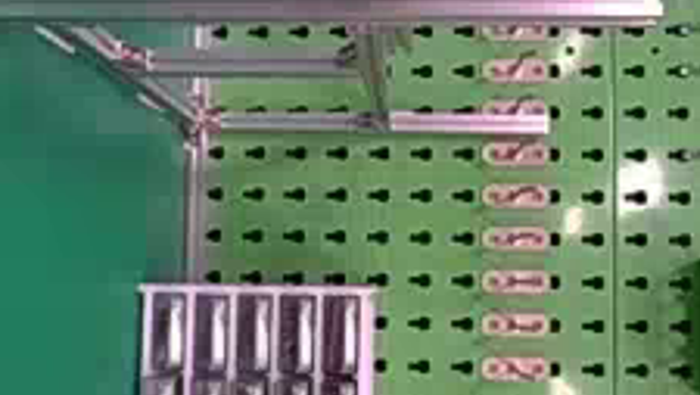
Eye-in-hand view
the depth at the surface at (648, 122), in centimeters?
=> 79.1
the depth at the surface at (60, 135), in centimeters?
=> 51.6
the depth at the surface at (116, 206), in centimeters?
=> 61.3
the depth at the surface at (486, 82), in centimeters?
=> 81.2
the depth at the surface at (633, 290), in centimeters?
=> 76.7
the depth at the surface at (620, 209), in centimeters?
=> 78.1
